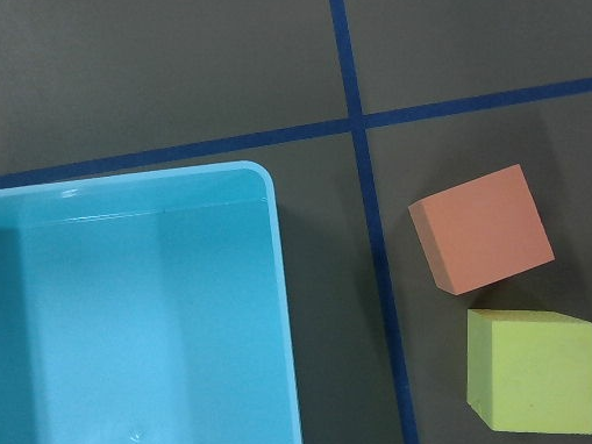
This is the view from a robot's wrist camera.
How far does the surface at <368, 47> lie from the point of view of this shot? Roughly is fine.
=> approx. 38 centimeters
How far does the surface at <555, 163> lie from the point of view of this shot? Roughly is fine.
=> approx. 37 centimeters
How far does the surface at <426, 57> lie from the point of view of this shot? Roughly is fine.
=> approx. 38 centimeters
